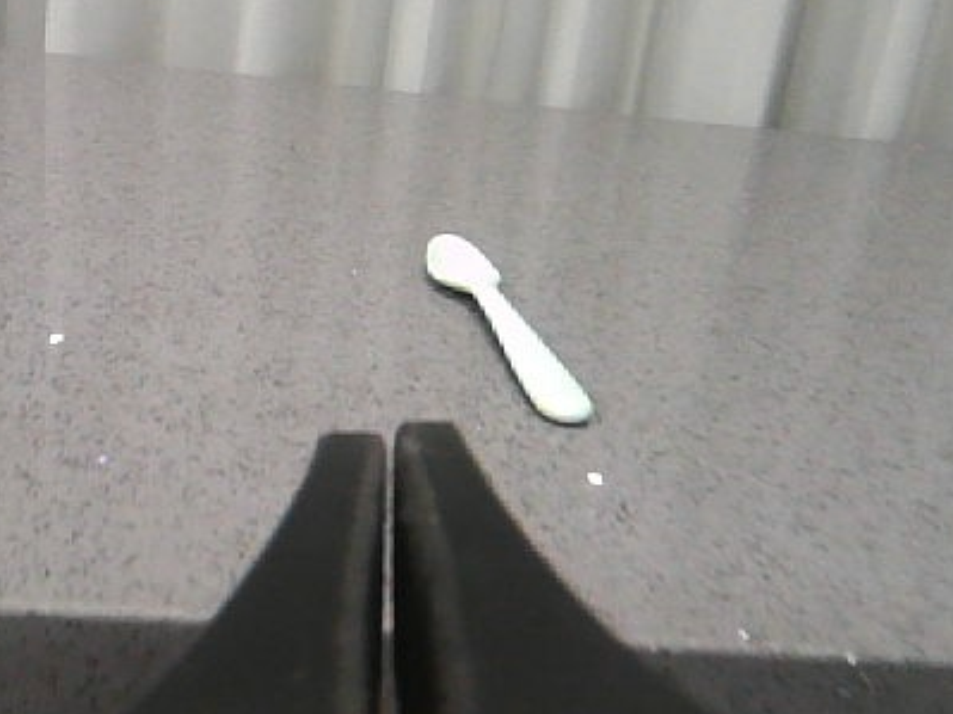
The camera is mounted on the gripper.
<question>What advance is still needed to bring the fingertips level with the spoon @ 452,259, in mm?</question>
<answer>Approximately 389 mm.</answer>
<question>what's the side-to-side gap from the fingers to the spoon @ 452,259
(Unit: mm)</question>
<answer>Roughly 38 mm to the right for the spoon @ 452,259.</answer>
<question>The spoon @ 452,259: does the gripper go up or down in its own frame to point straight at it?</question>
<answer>For pointing at the spoon @ 452,259, the required vertical shift in the gripper's own frame is down.</answer>
